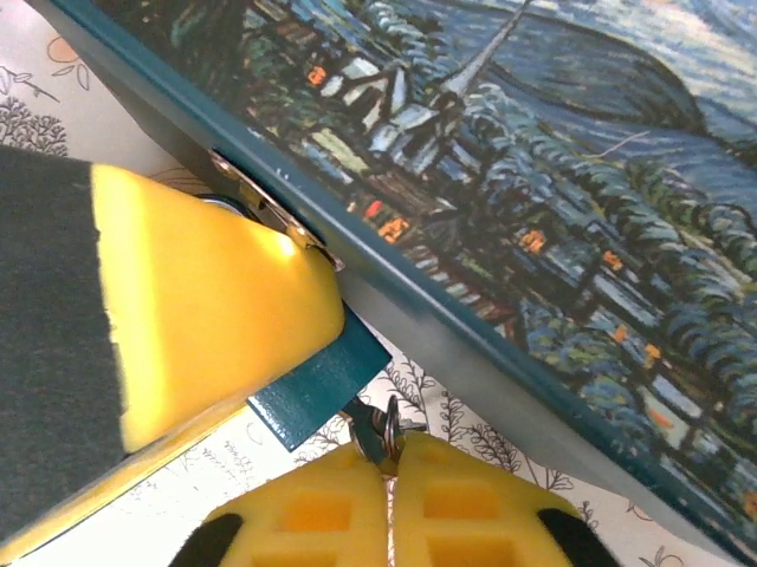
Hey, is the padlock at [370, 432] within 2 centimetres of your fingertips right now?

yes

